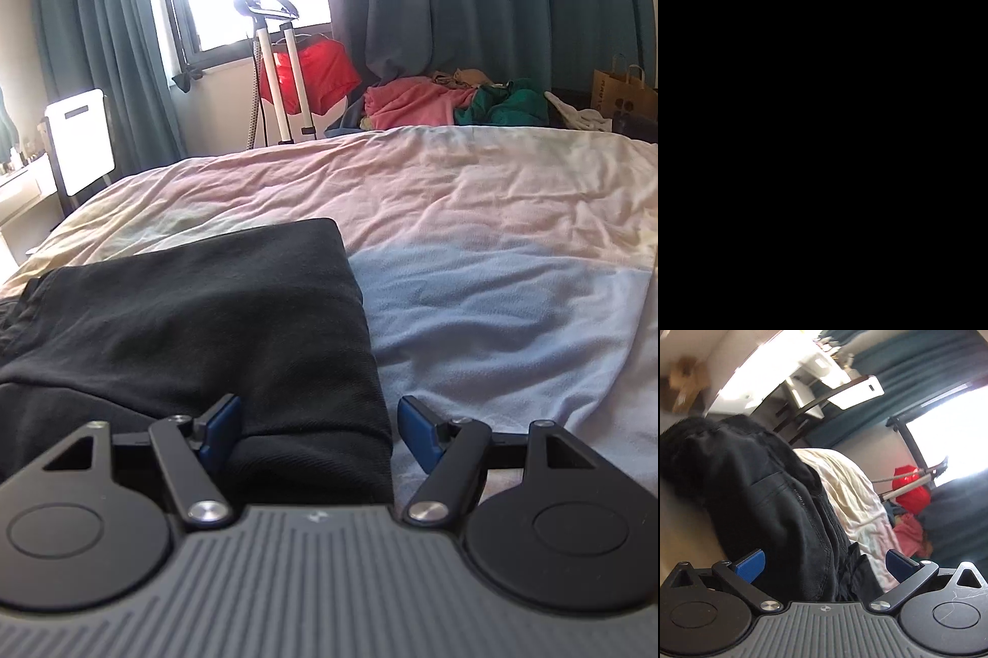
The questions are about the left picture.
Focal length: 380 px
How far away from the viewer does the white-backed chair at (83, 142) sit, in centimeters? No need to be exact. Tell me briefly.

In this image, the depth of the white-backed chair at (83, 142) is roughly 105 cm.

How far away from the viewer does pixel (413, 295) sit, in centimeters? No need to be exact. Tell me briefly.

In this image, the depth of pixel (413, 295) is roughly 27 cm.

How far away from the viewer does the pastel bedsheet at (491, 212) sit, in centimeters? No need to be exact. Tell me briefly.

In this image, the depth of the pastel bedsheet at (491, 212) is roughly 35 cm.

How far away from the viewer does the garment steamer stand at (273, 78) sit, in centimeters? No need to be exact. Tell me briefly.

In this image, the depth of the garment steamer stand at (273, 78) is roughly 96 cm.

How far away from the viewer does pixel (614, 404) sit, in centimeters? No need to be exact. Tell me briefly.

In this image, the depth of pixel (614, 404) is roughly 16 cm.

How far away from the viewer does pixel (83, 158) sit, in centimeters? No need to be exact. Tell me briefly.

In this image, the depth of pixel (83, 158) is roughly 108 cm.

